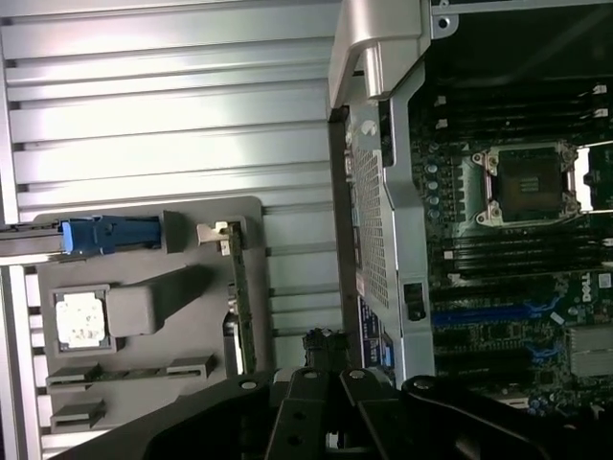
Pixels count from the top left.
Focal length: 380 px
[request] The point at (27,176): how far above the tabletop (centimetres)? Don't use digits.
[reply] zero centimetres
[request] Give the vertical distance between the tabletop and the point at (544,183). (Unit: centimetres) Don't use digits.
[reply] two centimetres
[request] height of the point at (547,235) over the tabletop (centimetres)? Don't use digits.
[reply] two centimetres
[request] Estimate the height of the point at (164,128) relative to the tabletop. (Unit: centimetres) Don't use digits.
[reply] zero centimetres
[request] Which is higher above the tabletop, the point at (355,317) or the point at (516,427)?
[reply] the point at (516,427)
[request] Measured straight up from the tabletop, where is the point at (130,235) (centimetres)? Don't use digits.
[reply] ten centimetres
